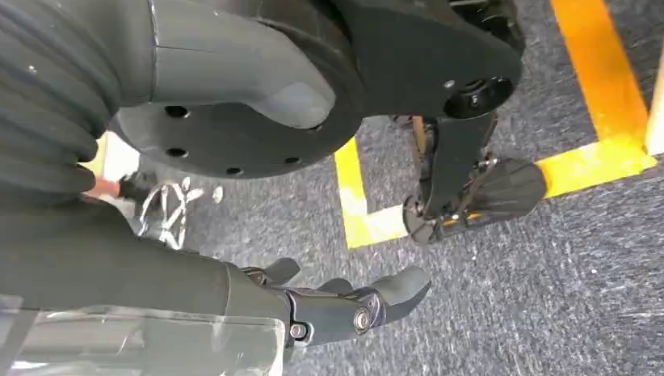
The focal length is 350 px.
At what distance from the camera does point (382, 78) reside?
0.207 meters

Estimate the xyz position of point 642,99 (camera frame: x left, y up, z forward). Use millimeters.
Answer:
(-438, 124, 485)

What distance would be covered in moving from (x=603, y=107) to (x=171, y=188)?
45.58 inches

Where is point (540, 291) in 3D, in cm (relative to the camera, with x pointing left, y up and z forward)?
(-31.6, -15.7, 51.9)

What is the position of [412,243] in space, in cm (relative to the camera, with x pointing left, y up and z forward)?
(-15.3, -10.6, 66.3)

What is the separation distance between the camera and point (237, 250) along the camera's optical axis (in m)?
0.962

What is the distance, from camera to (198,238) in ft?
3.506

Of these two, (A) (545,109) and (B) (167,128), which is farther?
(A) (545,109)

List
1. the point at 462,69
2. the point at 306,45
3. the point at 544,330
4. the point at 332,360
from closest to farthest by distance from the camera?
the point at 306,45, the point at 462,69, the point at 544,330, the point at 332,360

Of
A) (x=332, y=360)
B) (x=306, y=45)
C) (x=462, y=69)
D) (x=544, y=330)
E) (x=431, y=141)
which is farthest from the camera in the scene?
(x=332, y=360)

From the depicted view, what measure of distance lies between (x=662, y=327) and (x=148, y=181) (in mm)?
1397

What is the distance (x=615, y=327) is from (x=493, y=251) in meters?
0.180

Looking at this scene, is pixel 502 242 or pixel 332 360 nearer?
pixel 502 242

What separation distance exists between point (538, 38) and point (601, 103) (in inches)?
6.09

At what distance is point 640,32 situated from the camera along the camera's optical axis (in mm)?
501

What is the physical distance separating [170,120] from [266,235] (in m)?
0.782

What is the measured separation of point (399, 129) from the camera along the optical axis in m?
0.734

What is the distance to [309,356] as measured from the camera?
764mm

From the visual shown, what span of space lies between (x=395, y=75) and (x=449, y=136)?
125 millimetres

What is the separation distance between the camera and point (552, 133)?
54.7 cm

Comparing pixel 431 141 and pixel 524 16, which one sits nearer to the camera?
pixel 431 141

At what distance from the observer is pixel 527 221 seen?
0.546 meters

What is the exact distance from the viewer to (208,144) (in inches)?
6.46
